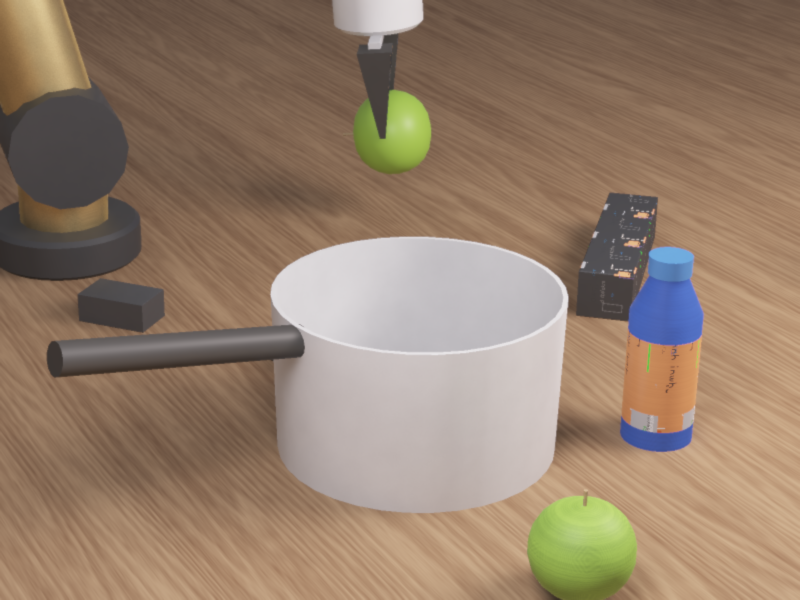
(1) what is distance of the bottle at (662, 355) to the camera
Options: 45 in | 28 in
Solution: 45 in
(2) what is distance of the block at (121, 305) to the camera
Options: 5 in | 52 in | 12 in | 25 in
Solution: 52 in
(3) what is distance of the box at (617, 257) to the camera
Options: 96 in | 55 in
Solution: 55 in
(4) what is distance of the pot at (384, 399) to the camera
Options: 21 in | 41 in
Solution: 41 in
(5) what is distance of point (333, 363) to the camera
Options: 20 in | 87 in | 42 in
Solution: 42 in
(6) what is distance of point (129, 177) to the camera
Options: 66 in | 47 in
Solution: 66 in
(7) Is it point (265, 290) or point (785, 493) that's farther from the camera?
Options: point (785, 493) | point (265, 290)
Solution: point (265, 290)
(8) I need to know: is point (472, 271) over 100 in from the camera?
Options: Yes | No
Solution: No
